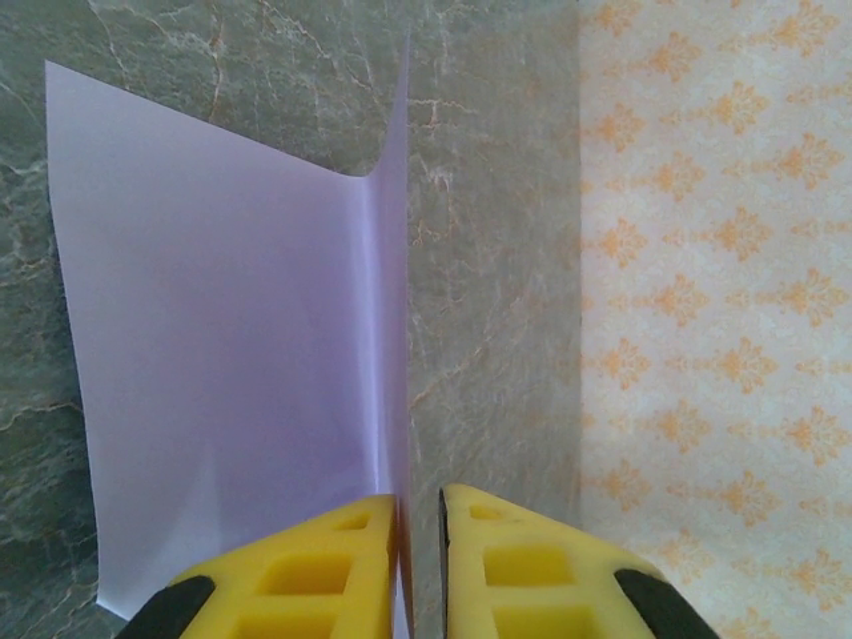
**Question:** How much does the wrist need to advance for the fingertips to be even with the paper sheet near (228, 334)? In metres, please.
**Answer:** About 0.039 metres along the axis.

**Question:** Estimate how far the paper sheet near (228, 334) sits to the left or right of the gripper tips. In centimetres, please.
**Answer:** For the paper sheet near (228, 334): 4.6 centimetres to the left.

